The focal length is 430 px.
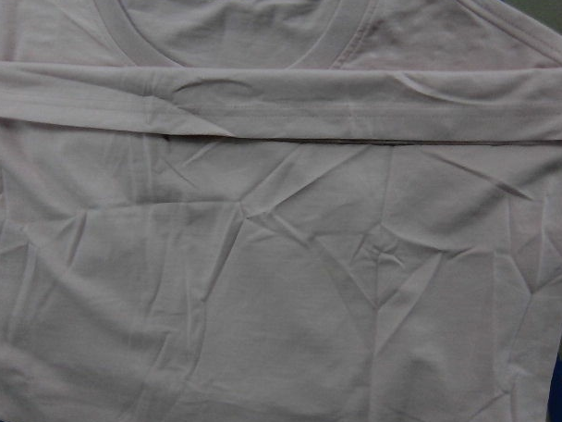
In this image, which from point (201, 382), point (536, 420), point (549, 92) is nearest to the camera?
point (549, 92)

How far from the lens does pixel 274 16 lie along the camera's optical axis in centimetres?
25.7

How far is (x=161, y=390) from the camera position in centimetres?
30.6

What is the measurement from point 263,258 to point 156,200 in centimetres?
8.2

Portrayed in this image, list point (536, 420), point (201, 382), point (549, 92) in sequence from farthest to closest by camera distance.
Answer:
point (201, 382) > point (536, 420) > point (549, 92)

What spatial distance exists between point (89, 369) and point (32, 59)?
22.5cm

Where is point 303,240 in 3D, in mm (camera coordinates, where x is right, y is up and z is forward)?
(14, -19, 272)

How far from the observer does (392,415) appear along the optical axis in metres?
0.274

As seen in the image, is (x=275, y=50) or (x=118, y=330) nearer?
(x=275, y=50)

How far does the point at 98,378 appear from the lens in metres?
0.316

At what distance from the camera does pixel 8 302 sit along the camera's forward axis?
32.1cm

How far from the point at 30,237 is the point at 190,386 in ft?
0.521

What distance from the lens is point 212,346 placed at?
0.295 metres

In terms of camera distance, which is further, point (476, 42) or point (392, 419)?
point (392, 419)

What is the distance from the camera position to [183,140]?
10.95 inches

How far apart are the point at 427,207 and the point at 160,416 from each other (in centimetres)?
23.4

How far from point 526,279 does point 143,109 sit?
0.258 metres

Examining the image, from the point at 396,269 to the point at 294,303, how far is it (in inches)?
2.69

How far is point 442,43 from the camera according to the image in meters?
0.242

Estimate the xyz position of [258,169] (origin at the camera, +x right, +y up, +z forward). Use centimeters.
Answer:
(-1.4, 2.6, 27.2)

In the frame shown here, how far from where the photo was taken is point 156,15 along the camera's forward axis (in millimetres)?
270

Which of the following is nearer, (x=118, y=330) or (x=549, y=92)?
(x=549, y=92)

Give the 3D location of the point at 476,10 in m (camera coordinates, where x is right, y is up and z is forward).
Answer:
(0.109, 0.111, 0.238)
